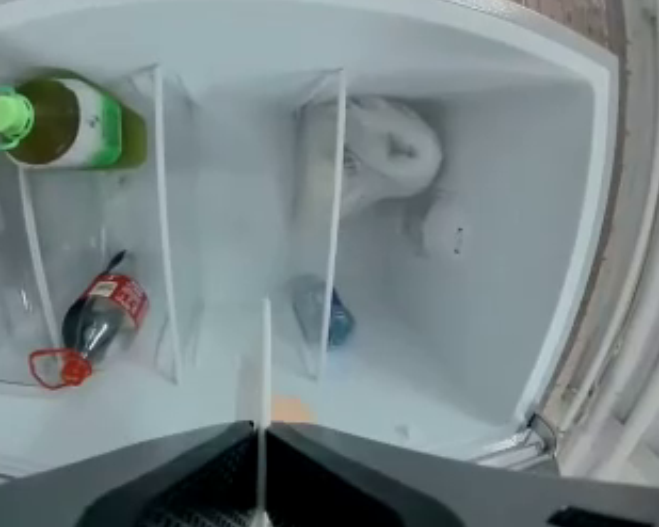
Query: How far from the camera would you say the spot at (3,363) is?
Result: Estimated at 28.9 cm.
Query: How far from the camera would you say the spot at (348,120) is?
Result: Estimated at 48.4 cm.
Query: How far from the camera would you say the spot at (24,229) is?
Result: Estimated at 28.8 cm.
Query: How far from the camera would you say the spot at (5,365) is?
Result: Estimated at 29.1 cm.
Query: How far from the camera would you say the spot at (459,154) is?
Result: Estimated at 46.4 cm.
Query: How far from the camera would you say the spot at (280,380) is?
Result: Estimated at 44.8 cm.
